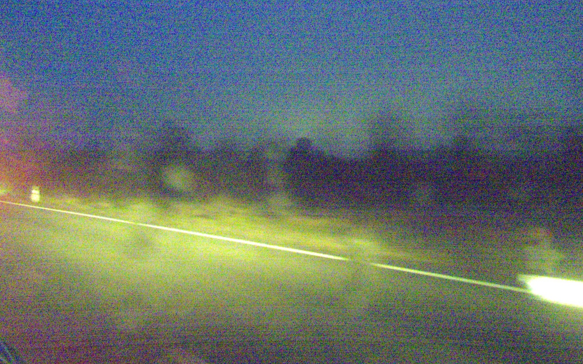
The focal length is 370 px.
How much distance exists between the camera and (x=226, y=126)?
60.6 feet

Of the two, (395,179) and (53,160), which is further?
(53,160)

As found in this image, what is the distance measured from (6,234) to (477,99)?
14514mm

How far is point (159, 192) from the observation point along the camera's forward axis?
787 inches

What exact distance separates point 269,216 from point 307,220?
236cm

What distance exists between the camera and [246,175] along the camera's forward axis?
1544cm

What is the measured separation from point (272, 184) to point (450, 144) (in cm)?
713

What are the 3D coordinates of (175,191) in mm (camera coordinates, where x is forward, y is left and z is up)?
(19165, 6022, -479)

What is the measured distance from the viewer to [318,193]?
44.2 feet

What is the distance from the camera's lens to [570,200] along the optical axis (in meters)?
8.48

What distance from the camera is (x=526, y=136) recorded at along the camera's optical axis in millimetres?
9685

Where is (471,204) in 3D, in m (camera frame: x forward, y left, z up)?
(9.90, -4.90, -0.59)

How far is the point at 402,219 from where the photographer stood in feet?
32.6

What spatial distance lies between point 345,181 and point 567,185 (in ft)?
21.1

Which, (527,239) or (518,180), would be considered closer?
(527,239)

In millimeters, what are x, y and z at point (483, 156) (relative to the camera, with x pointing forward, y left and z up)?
(10562, -5605, 723)

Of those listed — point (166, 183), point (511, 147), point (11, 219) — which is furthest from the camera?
point (166, 183)

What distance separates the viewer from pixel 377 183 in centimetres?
1233

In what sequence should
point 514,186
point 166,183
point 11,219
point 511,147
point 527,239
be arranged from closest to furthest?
point 527,239
point 514,186
point 511,147
point 11,219
point 166,183

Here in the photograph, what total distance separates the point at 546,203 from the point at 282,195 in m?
8.48

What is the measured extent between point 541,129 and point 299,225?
7.12 metres

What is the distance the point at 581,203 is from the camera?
8.33 meters

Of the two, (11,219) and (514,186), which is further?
(11,219)
